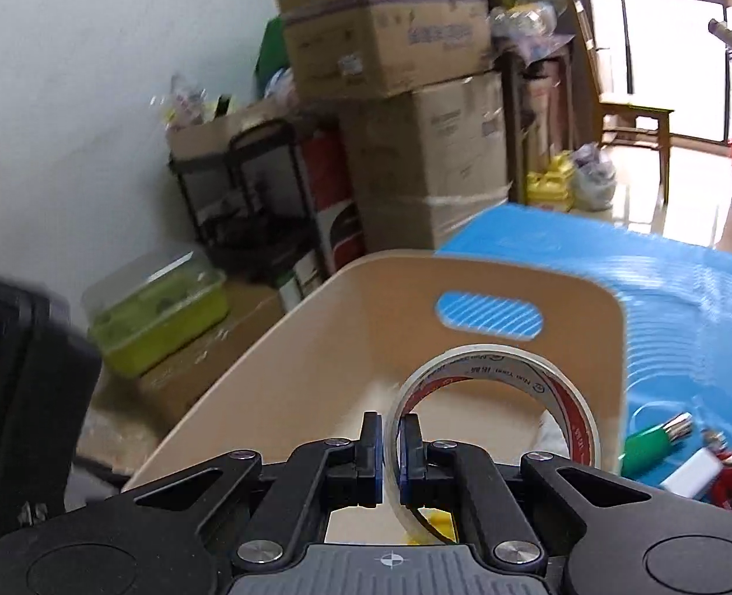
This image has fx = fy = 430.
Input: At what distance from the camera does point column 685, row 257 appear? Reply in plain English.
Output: Point column 685, row 257 appears at a camera distance of 44.3 centimetres.
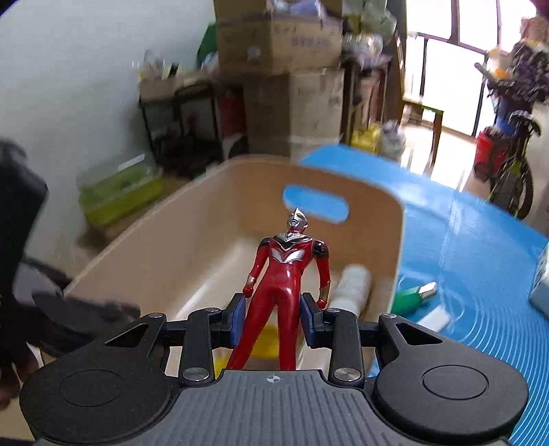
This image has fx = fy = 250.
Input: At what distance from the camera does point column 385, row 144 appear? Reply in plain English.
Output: Point column 385, row 144 appears at a camera distance of 148.4 centimetres.
